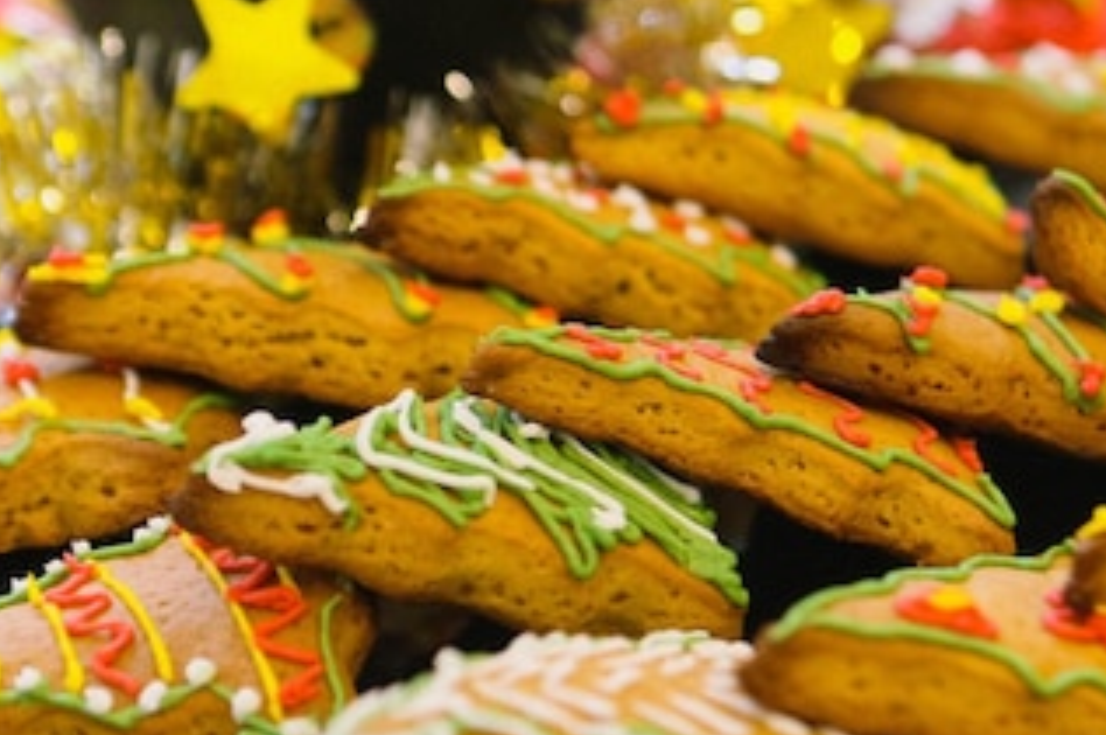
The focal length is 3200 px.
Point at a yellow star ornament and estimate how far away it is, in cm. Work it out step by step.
Pixel: (264, 54)
Endpoints: (183, 82), (348, 61)
Size in pixels = √((348 - 183)² + (82 - 61)²) = 166 px
Physical size ≈ 3.3 cm
Distance from the camera = focal length · physical size / size in pixels = 3200 · 3.3 / 166 = 63.6 cm
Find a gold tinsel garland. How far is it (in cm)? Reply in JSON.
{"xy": [159, 162], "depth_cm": 66.1}
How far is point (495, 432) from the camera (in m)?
0.54
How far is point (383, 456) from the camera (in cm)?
52.3
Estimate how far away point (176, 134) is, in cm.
66.0
